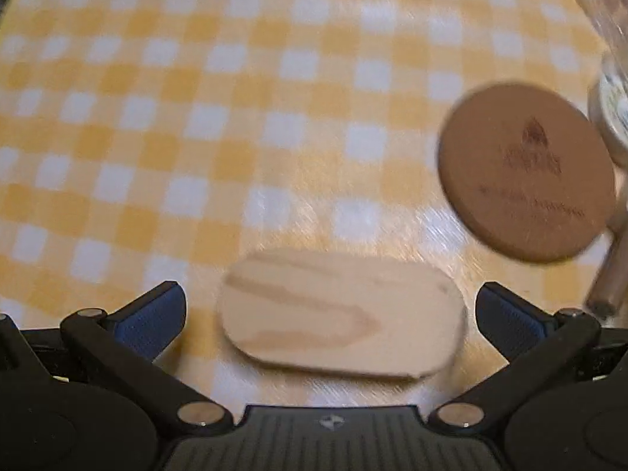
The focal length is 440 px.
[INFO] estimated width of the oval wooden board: 1.7 inches
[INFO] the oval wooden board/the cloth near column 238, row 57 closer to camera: the oval wooden board
